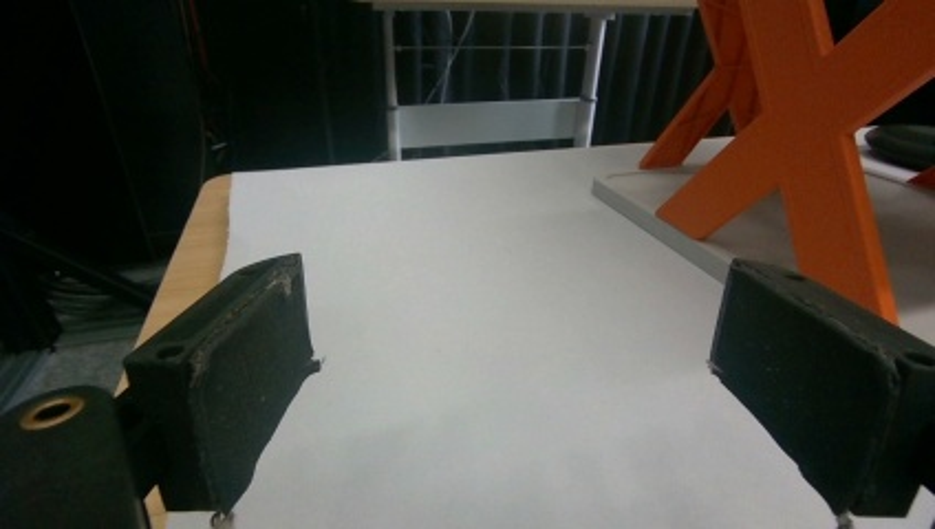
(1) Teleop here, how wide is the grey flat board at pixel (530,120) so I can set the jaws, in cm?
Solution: 13.4
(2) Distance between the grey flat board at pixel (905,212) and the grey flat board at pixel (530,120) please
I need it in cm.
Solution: 156.6
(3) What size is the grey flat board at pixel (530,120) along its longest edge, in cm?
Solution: 66.5
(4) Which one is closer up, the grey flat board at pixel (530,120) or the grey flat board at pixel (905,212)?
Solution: grey flat board at pixel (905,212)
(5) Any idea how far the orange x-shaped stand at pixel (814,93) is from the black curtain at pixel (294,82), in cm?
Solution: 174.2
